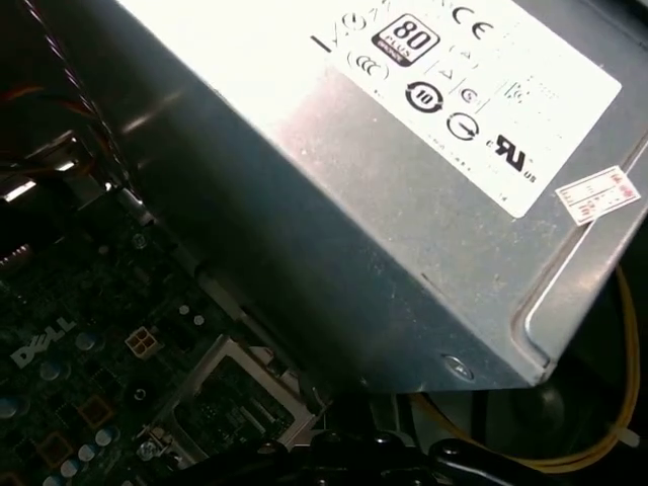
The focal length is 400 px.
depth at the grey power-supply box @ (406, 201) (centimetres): 6
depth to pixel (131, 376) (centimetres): 17
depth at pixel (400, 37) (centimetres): 7
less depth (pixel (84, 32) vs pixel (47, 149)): pixel (84, 32)
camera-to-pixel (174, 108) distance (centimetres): 8
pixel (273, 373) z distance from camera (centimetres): 18
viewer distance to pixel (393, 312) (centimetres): 7
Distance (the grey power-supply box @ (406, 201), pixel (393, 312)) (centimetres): 2
